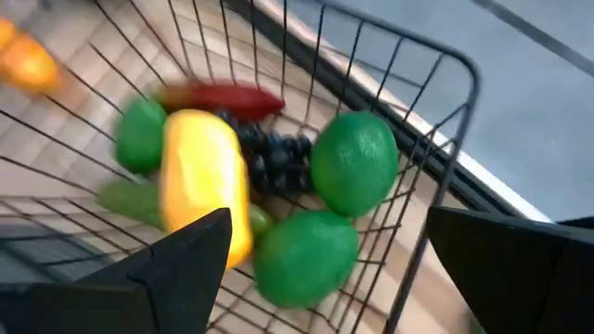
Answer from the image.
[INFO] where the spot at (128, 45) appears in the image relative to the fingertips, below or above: above
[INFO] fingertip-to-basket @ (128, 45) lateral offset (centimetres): 21.0 to the left
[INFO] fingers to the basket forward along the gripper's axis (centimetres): 26.8
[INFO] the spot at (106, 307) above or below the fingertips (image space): below
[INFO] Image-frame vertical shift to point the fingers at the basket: up
